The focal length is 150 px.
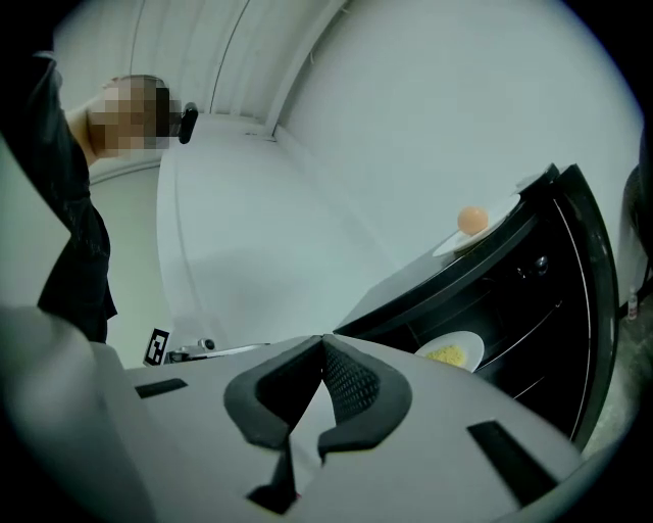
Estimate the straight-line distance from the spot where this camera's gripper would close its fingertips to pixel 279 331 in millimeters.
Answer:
501

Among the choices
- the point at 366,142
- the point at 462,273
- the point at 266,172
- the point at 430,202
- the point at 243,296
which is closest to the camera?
the point at 462,273

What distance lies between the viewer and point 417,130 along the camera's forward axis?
576mm

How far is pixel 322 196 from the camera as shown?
1110 mm

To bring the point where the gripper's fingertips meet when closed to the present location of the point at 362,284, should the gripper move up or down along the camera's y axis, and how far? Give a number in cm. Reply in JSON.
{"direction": "down", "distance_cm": 8.7}

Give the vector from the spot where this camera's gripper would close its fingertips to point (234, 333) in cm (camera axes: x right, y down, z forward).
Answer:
(-30.4, 19.2, 33.9)

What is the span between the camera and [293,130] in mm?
1160

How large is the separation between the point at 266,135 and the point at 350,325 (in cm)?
189.2

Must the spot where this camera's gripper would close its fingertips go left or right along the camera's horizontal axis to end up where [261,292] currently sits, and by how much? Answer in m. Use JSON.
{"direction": "left", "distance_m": 0.248}

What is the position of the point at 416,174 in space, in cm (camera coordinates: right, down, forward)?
(45.9, -44.1, 66.3)

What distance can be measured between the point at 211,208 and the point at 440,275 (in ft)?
2.88

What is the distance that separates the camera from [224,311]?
466 mm

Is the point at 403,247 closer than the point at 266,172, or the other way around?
the point at 403,247

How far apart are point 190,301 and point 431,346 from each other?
70.6 centimetres

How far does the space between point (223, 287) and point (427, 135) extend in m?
1.13

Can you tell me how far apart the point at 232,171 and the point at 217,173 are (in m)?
0.10

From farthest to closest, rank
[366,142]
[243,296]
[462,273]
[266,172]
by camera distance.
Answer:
[266,172]
[366,142]
[243,296]
[462,273]

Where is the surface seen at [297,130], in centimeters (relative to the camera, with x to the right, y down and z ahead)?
(-26.2, -116.6, 113.0)

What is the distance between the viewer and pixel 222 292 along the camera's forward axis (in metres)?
0.49

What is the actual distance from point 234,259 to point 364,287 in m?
0.69

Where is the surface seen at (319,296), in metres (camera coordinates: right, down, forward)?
(-0.032, 0.167, 0.702)

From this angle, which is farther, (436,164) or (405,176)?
(405,176)

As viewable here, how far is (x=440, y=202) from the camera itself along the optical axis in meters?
0.63

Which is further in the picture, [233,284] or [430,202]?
[430,202]

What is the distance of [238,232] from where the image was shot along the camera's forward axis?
648 millimetres

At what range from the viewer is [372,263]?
97.3cm

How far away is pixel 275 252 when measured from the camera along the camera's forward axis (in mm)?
702
